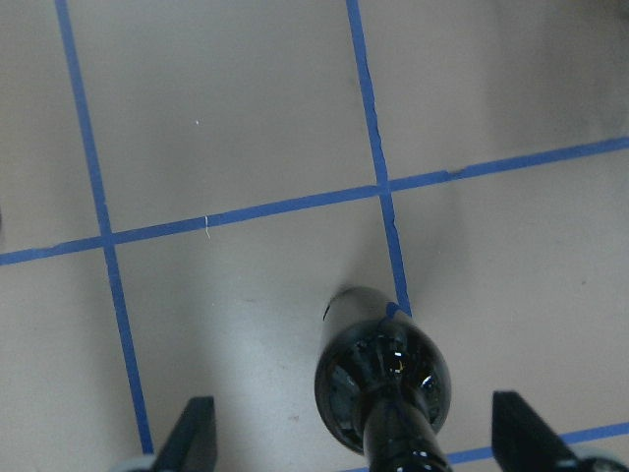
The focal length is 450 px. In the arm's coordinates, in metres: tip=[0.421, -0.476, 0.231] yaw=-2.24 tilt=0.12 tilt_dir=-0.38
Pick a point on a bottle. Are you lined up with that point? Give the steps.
Bottle: pixel (380, 378)
Spot straight below the gripper: (346, 354)
Error right in the image: about 0.016 m
Error up in the image: about -0.008 m
Image right, in the arm's axes = (cos(yaw), sin(yaw)) = (cos(-2.24), sin(-2.24)) = (-0.620, -0.784)
Image up, in the arm's axes = (-sin(yaw), cos(yaw)) = (0.784, -0.620)
Move = error right * image right + error up * image up = 0.016 * (-0.620, -0.784) + (-0.008) * (0.784, -0.620) = (-0.016, -0.008) m
New position = tip + move = (0.421, -0.476) + (-0.016, -0.008) = (0.405, -0.484) m
Distance to move = sqrt((-0.016)^2 + (-0.008)^2) = 0.018 m
Lined up (within 0.02 m)? 0.018 < 0.02, so yes
